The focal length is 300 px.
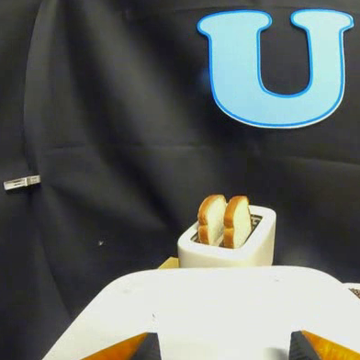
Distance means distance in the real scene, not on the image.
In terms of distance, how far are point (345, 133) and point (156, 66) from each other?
0.44 meters

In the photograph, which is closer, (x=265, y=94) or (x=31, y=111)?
(x=265, y=94)

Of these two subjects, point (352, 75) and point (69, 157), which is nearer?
point (352, 75)

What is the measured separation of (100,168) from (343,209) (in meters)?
0.59

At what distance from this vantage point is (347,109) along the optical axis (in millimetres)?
495

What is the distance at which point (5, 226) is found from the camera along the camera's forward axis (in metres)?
0.70

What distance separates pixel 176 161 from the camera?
671 millimetres

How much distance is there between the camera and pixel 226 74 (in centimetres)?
57.7

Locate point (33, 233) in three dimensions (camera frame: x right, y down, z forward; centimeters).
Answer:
(-43.7, 16.3, 77.9)

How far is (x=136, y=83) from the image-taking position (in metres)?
0.66

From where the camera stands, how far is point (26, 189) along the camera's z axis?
2.506 feet

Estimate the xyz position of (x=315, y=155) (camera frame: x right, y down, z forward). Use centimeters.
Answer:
(26.6, -6.1, 53.9)

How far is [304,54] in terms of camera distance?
507 mm

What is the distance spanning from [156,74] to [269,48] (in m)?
0.26

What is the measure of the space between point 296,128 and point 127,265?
0.61m

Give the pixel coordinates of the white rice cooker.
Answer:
(228, 319)

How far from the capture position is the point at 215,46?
0.57 metres

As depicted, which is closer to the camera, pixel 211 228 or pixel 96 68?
pixel 211 228
